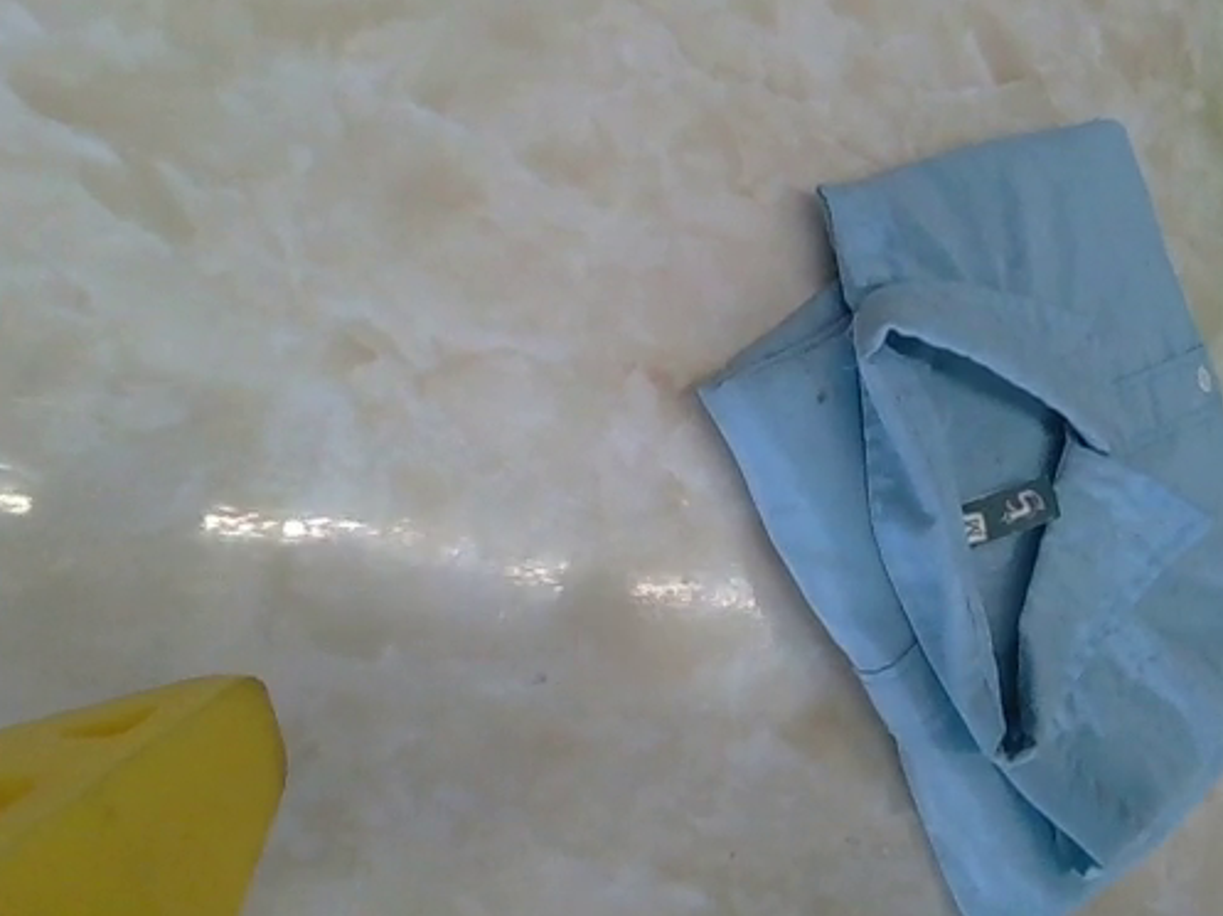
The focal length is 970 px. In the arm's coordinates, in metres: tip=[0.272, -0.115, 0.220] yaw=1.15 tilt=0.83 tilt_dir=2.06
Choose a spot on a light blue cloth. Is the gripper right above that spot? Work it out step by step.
Light blue cloth: at (1061, 675)
Where the gripper would land: (333, 604)
Gap right in the image ≈ 0.229 m
Gap up in the image ≈ -0.027 m
Image right, in the arm's axes = (cos(yaw), sin(yaw)) = (cos(1.15), sin(1.15)) = (0.408, 0.913)
Image up, in the arm's axes = (-sin(yaw), cos(yaw)) = (-0.913, 0.408)
Move = gap right × image right + gap up × image up = 0.229 × (0.408, 0.913) + (-0.027) × (-0.913, 0.408) = (0.118, 0.198) m
Goal = tip + move = (0.272, -0.115) + (0.118, 0.198) = (0.390, 0.083) m
Distance to move = √(0.118² + 0.198²) = 0.230 m
Lined up (within 0.02 m)? 0.230 ≥ 0.02, so no
